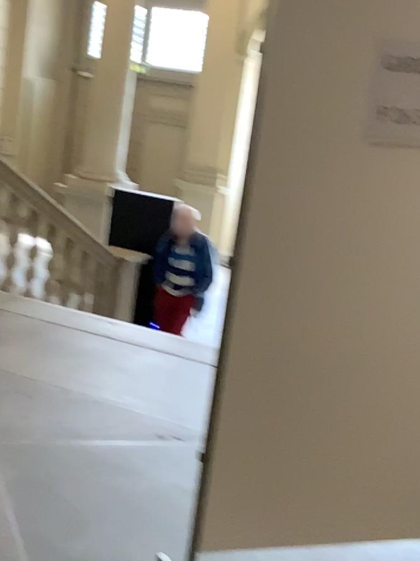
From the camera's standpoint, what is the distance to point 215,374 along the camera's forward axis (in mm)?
2912

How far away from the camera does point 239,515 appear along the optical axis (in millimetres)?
3059

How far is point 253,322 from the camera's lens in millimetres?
2913

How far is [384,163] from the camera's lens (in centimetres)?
297

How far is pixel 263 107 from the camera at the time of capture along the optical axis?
2818 mm

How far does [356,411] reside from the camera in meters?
3.14

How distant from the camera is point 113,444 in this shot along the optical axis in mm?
4251

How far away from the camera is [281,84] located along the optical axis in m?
2.80
